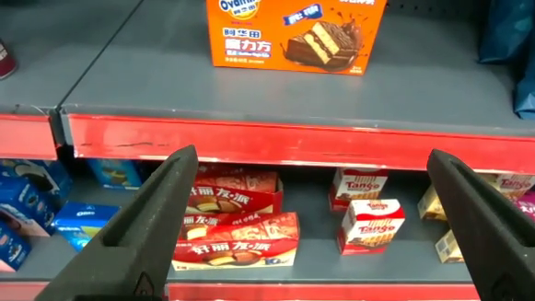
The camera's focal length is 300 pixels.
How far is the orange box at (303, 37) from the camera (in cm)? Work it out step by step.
Actual span ≈ 17.7 cm
Edges: (210, 37), (375, 37)
Span in pixels = 375 − 210 = 165 px
Distance = focal length × actual span ÷ span in pixels = 300 × 17.7 ÷ 165 = 32.2 cm
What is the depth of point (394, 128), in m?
0.31
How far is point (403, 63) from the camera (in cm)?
39.4
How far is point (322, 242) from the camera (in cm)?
66.4
